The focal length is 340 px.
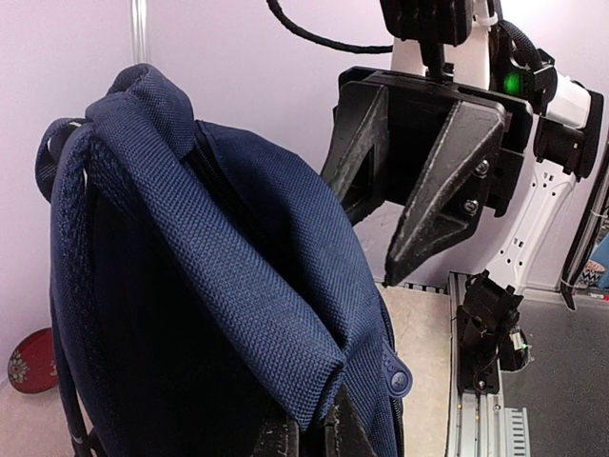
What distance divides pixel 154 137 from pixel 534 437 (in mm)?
562

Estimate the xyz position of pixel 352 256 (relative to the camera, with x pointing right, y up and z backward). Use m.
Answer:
(0.013, -0.008, -0.093)

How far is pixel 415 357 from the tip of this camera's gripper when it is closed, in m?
0.479

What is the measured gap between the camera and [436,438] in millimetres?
375

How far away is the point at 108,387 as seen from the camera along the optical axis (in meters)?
0.088

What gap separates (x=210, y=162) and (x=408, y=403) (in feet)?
1.535

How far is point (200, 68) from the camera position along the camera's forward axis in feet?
2.147

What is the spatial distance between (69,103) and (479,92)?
2.281 ft

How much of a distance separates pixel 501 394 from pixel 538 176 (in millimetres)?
334

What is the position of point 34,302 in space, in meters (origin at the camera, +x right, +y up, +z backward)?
(-0.528, -0.143, -0.497)

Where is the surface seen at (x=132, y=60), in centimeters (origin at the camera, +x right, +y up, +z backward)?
(-40.7, 39.7, -65.2)

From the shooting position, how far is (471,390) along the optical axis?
0.430 metres

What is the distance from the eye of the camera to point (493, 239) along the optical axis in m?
0.642

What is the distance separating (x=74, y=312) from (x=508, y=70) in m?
0.280

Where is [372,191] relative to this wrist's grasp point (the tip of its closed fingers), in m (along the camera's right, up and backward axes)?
(0.030, 0.068, -0.059)

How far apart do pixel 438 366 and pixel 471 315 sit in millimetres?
100

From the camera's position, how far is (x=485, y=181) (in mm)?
129

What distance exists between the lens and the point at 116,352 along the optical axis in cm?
9.1

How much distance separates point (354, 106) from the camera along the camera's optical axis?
13.5 centimetres

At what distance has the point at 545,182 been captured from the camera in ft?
1.234

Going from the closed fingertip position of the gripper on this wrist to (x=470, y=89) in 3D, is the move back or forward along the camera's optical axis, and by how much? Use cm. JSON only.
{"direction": "forward", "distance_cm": 3.8}

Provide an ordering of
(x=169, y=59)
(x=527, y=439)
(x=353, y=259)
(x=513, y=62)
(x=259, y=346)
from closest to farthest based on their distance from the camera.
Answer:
(x=259, y=346), (x=353, y=259), (x=513, y=62), (x=527, y=439), (x=169, y=59)

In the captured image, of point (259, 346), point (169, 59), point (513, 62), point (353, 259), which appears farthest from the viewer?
point (169, 59)

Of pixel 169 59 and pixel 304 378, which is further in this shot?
pixel 169 59

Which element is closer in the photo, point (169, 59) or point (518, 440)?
point (518, 440)

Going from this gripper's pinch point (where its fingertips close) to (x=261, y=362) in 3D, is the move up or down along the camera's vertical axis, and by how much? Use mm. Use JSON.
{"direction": "up", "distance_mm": 21}

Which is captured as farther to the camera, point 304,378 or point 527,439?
point 527,439
